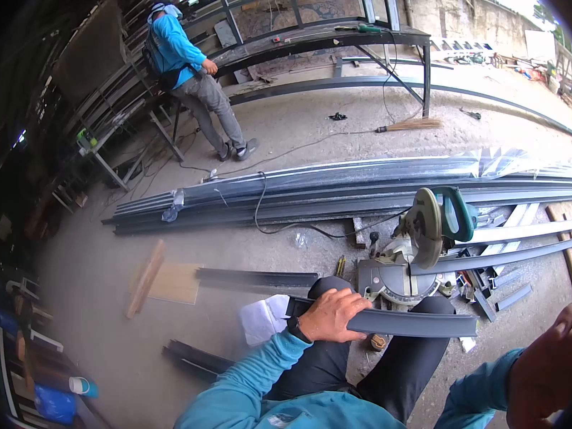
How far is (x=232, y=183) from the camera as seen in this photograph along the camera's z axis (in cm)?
131.8

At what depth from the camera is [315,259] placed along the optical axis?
1048mm

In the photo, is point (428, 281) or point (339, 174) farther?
point (339, 174)

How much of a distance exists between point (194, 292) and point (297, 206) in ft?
2.454

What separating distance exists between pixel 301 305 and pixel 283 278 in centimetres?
56.3

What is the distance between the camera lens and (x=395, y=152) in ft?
4.348

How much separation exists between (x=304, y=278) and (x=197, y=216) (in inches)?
31.22

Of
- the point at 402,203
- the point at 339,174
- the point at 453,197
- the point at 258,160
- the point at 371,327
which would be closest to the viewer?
the point at 371,327

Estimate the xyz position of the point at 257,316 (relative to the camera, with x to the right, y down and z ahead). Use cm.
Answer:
(-12.7, 46.6, 92.5)

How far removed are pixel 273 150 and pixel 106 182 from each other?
2623mm

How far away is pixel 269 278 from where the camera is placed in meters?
1.045

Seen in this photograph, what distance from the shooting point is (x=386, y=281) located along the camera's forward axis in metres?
0.811

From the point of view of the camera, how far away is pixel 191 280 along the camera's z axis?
1138 mm

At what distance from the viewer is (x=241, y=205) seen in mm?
1306

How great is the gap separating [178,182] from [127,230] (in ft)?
2.090

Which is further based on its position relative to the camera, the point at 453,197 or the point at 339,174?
the point at 339,174

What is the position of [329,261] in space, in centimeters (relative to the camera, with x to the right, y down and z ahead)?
(20.8, 22.3, 102.2)

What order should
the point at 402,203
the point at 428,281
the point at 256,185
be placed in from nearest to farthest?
1. the point at 428,281
2. the point at 402,203
3. the point at 256,185

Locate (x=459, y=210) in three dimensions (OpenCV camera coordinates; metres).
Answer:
(0.480, -0.014, 0.466)

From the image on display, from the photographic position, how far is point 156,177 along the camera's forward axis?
1.999 metres

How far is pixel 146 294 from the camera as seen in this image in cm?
114.9

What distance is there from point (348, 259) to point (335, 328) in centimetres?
65.0

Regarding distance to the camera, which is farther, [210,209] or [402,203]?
[210,209]
